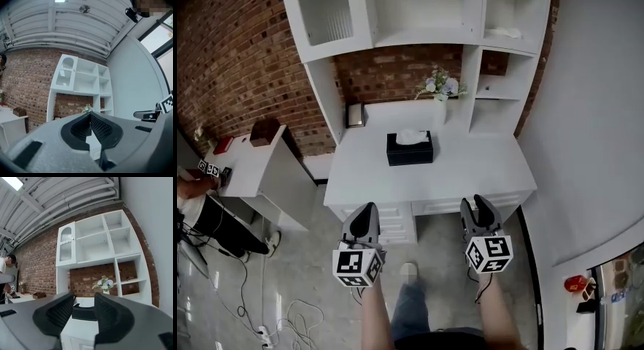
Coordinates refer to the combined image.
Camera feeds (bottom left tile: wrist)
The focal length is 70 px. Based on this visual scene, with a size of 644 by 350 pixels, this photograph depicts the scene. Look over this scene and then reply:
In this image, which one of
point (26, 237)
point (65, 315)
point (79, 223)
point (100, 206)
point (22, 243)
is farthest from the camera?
point (22, 243)

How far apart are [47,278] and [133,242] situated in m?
1.499

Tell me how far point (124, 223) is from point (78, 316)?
113.4 cm

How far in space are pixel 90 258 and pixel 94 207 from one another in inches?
47.69

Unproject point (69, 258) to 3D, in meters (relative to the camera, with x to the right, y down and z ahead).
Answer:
(-0.193, -0.062, 0.772)

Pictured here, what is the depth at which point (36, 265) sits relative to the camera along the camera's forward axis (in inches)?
55.32

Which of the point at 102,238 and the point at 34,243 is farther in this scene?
the point at 34,243

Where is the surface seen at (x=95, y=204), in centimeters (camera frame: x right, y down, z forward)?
(21.3, -127.8, 118.2)

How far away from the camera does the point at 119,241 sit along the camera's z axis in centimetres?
88.1

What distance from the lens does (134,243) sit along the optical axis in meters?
0.645

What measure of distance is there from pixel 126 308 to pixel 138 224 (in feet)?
4.512

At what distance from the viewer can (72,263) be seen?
0.747 metres

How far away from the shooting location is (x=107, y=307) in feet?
0.225

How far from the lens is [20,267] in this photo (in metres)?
1.704

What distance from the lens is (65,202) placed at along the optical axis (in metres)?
0.983

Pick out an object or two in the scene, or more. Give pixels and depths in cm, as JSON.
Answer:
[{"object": "tissue box", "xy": [83, 313], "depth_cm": 44.5}]

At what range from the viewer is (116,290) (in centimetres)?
82.2

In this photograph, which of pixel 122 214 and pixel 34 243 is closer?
pixel 122 214
